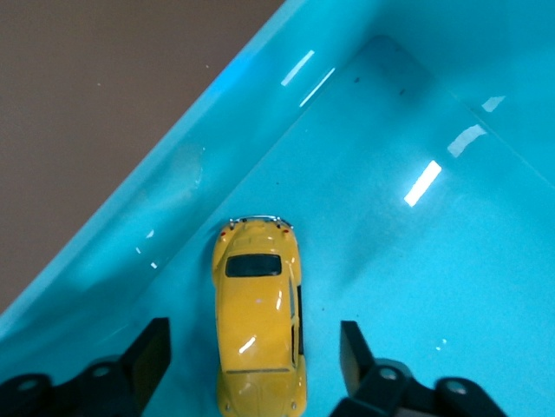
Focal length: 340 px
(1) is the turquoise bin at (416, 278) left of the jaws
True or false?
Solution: false
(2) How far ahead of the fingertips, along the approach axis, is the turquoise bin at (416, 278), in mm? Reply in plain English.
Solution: The remaining forward travel before the fingers are even with the turquoise bin at (416, 278) is 28 millimetres.
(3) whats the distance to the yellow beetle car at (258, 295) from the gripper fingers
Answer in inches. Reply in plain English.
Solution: Measured at the fingertips, my distance to the yellow beetle car at (258, 295) is 1 inch.
